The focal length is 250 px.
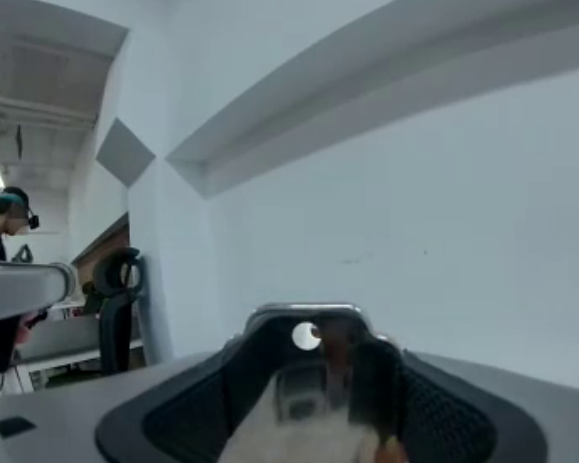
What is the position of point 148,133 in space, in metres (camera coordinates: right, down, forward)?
(-0.522, -0.356, 0.851)

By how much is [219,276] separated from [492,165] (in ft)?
2.907

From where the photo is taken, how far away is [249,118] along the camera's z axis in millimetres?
715

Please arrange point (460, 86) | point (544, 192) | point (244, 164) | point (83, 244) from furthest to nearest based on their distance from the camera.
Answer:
point (83, 244) > point (244, 164) > point (460, 86) > point (544, 192)

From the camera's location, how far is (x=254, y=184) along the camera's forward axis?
793mm

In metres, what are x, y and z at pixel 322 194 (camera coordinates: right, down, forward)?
(0.082, -0.094, 0.630)

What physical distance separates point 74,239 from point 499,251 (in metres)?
4.474

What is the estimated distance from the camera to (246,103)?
63.4 cm

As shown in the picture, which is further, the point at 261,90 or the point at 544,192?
the point at 261,90

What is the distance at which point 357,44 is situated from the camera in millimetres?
446

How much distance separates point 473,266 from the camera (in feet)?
1.325

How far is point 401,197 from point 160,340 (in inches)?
36.50

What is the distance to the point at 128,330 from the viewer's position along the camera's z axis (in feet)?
2.514

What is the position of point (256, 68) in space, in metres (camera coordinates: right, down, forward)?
(-0.084, -0.388, 0.546)

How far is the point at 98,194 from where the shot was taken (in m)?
1.971

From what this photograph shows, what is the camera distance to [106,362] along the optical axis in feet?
2.112

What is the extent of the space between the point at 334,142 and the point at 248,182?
1.079 feet

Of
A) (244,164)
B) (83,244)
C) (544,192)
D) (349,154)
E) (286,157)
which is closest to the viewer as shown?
(544,192)

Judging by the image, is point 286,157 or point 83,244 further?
point 83,244

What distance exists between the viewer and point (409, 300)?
48.6 cm

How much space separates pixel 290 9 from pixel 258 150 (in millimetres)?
411

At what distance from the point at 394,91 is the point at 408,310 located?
0.483 meters

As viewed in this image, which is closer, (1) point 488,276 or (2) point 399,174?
(1) point 488,276
